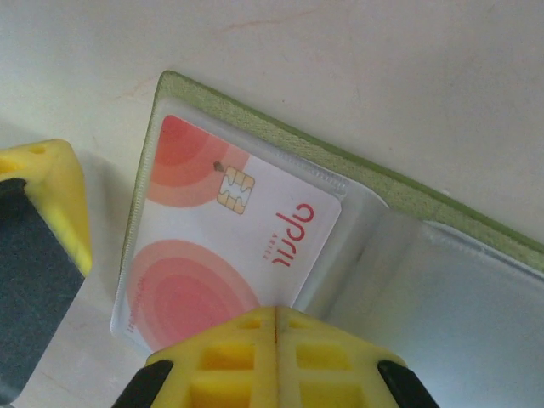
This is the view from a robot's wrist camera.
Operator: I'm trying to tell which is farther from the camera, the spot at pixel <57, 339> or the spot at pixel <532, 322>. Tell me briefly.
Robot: Probably the spot at pixel <57, 339>.
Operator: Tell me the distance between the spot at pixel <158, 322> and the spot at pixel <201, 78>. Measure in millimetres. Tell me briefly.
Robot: Estimated: 82 millimetres.
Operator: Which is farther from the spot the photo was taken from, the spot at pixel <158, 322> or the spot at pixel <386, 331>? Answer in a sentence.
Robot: The spot at pixel <158, 322> is the farther one.
